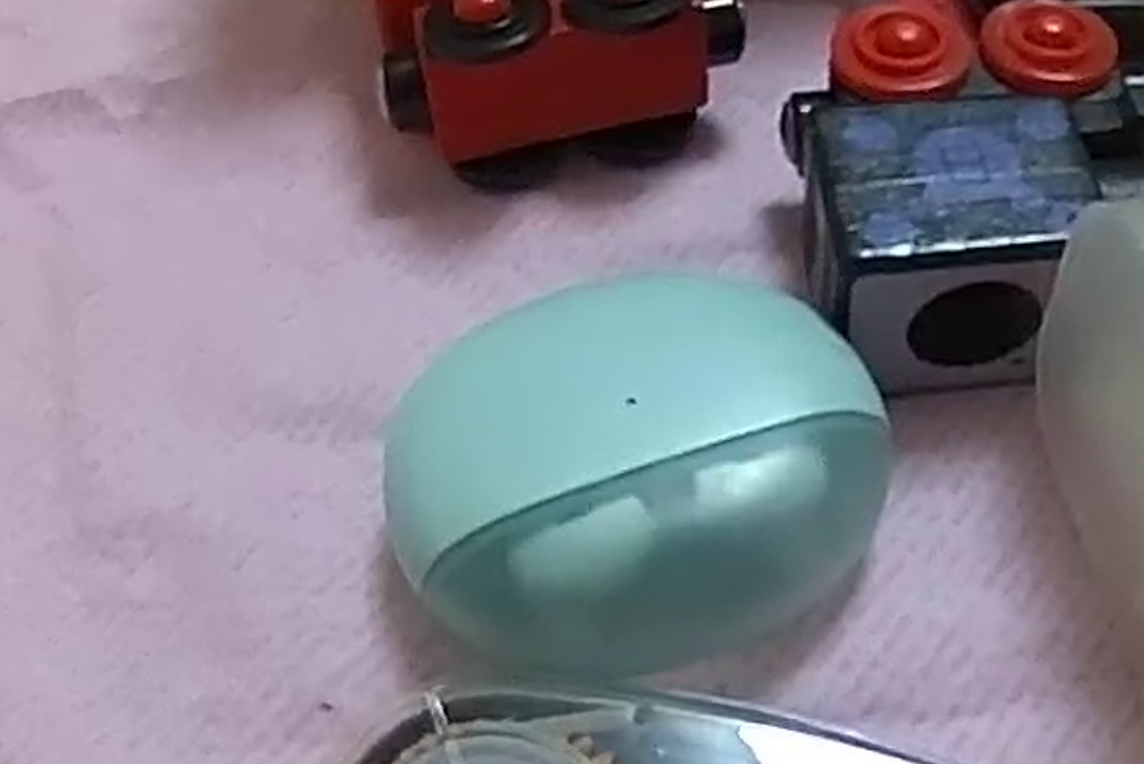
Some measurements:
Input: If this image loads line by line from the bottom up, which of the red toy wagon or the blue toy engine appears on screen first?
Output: The blue toy engine.
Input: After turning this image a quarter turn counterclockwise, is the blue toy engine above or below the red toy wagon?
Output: Above.
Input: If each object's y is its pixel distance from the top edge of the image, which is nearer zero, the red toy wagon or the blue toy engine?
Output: The red toy wagon.
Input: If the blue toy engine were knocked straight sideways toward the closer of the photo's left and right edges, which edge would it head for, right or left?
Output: Right.
